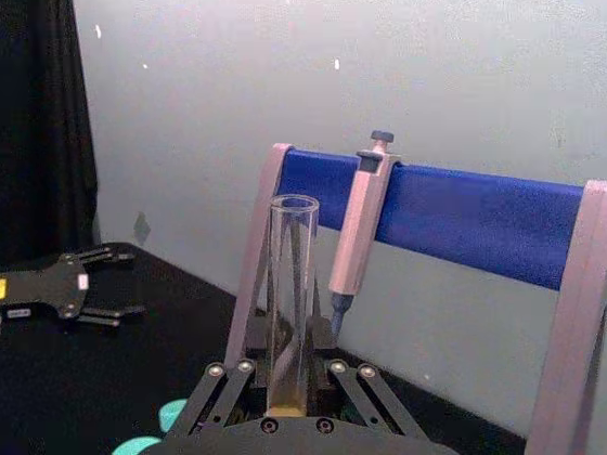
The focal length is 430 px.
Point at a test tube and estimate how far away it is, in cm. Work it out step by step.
Pixel: (294, 217)
Endpoints: (268, 304), (312, 307)
Size in pixels = √((312 - 268)² + (307 - 304)²) = 44 px
Real size ≈ 1.4 cm
Distance from the camera = focal length × real size / size in pixels = 430 × 1.4 / 44 = 13.7 cm
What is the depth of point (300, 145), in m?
0.562
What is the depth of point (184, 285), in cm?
73.2
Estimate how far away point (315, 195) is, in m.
0.406
